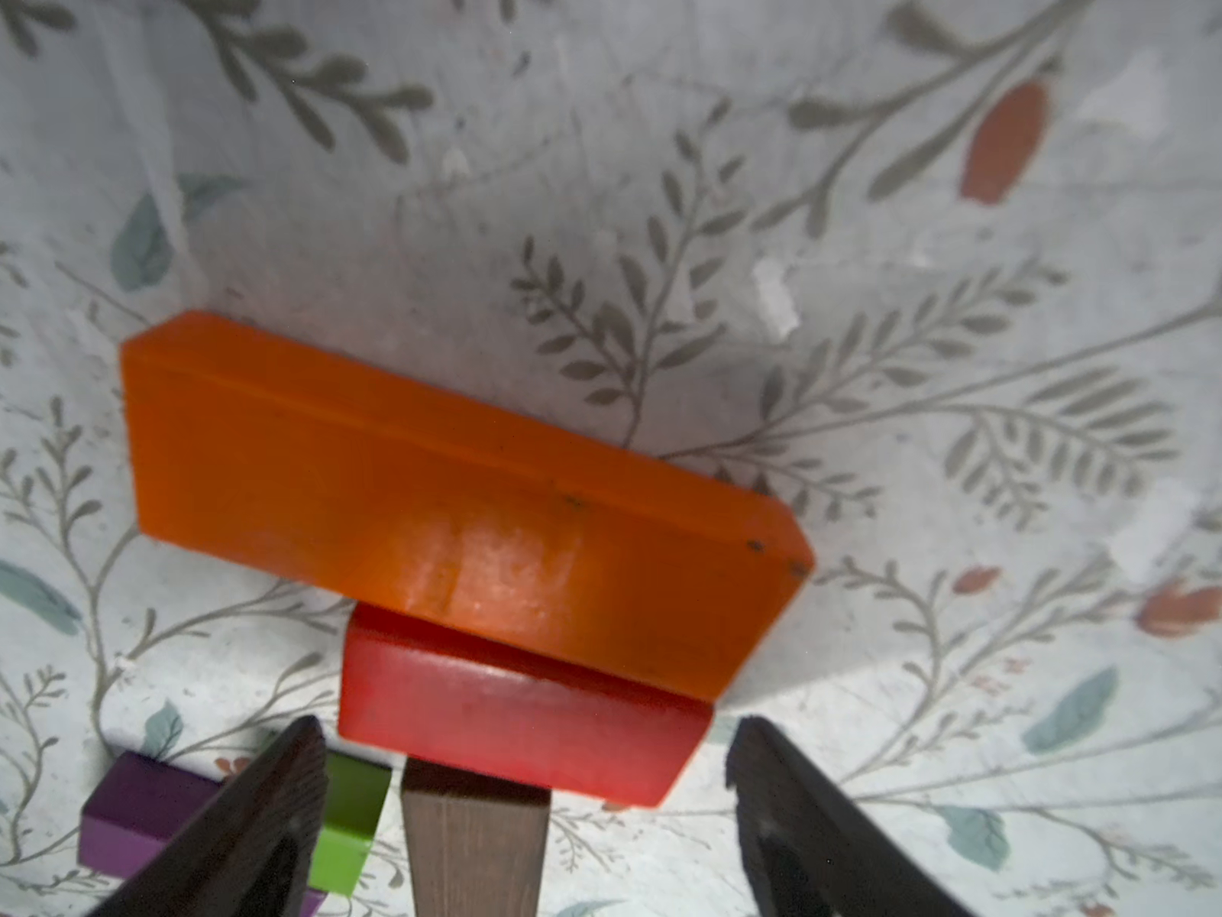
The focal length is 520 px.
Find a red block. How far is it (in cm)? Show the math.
Pixel: (515, 714)
Edge pixels: (341, 668), (685, 766)
Apparent size = sqrt((685 - 341)^2 + (766 - 668)^2) = 358 px
True size: about 6.0 cm
Distance = focal length * true size / apparent size = 520 * 6.0 / 358 = 8.7 cm
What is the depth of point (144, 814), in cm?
12.1
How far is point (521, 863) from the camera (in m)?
0.110
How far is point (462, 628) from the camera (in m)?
0.076
